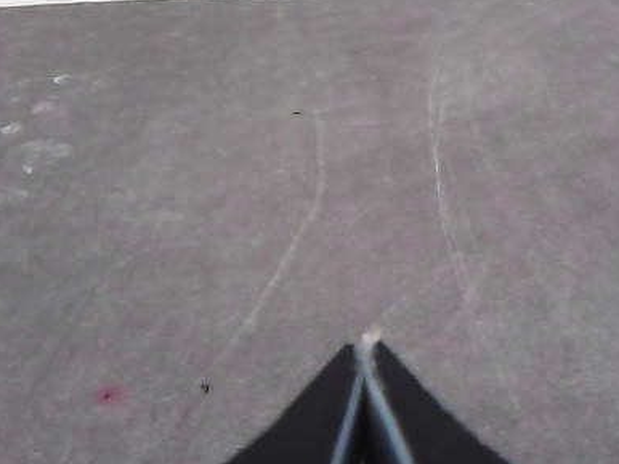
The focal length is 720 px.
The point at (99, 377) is 0.000 meters above the table.
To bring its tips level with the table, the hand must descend 0.117 meters.
